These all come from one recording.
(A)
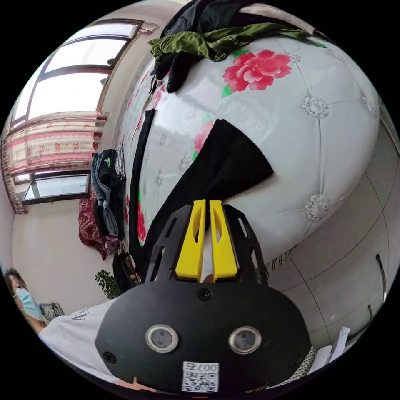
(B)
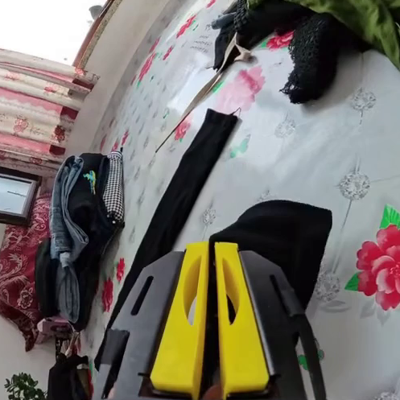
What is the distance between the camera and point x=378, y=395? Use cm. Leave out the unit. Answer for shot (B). 13.1
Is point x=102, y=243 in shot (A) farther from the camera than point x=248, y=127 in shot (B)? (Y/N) Y.
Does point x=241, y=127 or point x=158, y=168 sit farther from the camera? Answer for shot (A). point x=158, y=168
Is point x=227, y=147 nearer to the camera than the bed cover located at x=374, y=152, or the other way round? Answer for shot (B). bed cover located at x=374, y=152
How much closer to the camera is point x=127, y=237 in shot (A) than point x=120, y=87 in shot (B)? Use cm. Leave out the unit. 82.0
